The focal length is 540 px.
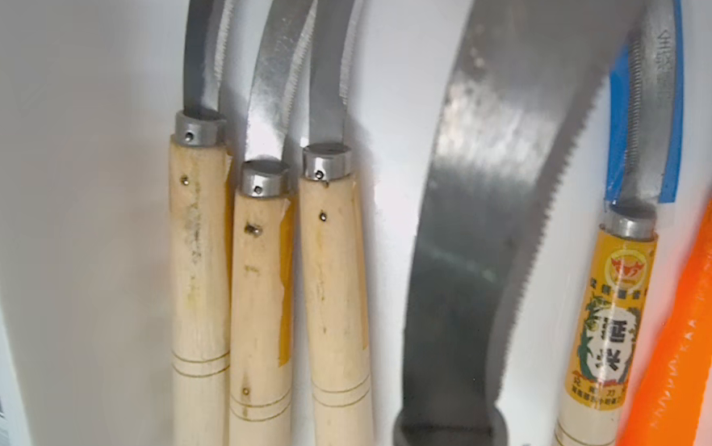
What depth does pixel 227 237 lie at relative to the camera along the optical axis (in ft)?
0.66

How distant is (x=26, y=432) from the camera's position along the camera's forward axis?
0.17 metres

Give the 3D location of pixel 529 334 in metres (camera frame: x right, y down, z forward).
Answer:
(0.069, 0.040, 0.210)

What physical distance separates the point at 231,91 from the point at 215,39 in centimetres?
1.7

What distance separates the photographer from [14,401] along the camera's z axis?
0.17m

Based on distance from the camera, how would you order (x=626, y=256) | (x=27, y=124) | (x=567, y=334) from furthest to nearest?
(x=567, y=334) → (x=626, y=256) → (x=27, y=124)

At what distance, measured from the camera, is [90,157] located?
0.17 m

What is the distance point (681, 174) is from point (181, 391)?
19.5cm

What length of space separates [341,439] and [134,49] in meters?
0.16

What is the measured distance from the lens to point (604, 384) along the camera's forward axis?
193 millimetres

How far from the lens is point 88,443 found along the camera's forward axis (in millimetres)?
195

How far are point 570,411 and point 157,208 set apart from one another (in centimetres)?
16.6

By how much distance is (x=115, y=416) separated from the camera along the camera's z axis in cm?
20.5

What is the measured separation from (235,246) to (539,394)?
0.431 feet

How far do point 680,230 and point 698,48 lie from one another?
0.06 meters

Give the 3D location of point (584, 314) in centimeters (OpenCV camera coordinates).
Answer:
(8.3, 3.0, 19.3)

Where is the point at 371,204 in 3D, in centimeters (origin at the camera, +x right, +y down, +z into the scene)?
(0.7, -0.7, 20.0)

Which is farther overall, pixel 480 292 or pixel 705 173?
pixel 705 173

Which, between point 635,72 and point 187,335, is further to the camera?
point 187,335

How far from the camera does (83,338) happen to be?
0.18m

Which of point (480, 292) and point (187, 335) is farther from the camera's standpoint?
point (187, 335)

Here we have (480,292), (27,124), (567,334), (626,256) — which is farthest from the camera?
(567,334)

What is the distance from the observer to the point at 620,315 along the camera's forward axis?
0.18 m
